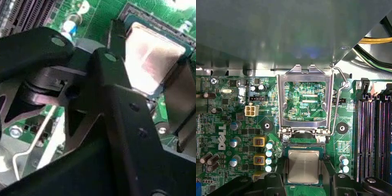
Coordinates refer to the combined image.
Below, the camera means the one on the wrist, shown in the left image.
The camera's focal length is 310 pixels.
spatial distance the point at <38, 57> to the chip at <152, 57> - 6.8 centimeters
the chip at <152, 57> depth - 15.0 centimeters
camera depth of the point at <178, 100> - 14.4 centimeters
Euclidean the point at <178, 100>–the point at <151, 122> - 5.9 centimeters
depth order the point at <151, 122> vs the point at <120, 47> - farther - the point at <120, 47>
excess range of the point at <182, 17> relative to the point at <38, 57> - 4.2 centimeters
sensor-to-point at <152, 96> distance - 16.6 centimeters
